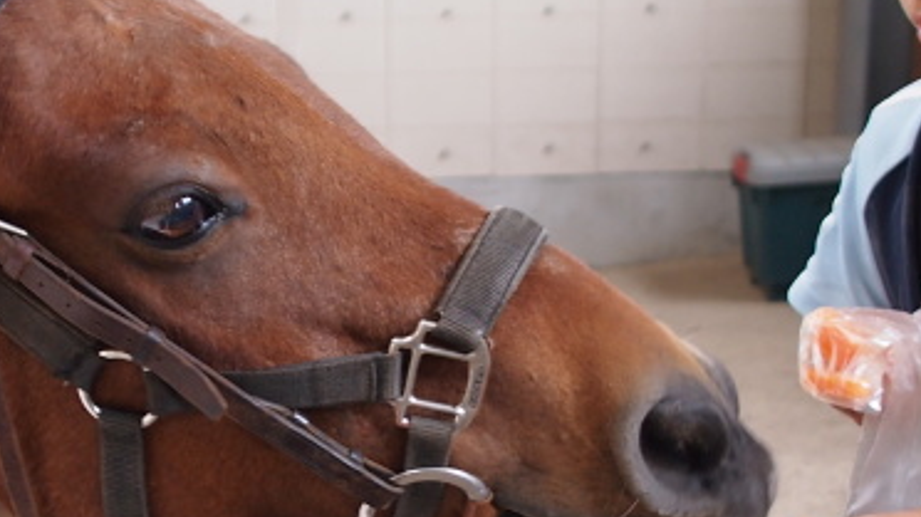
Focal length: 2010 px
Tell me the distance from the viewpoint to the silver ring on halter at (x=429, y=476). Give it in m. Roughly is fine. About 1.35 m
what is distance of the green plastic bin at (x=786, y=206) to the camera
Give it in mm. About 4160 mm
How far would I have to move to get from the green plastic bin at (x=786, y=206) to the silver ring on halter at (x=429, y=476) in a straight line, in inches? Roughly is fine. About 117 in
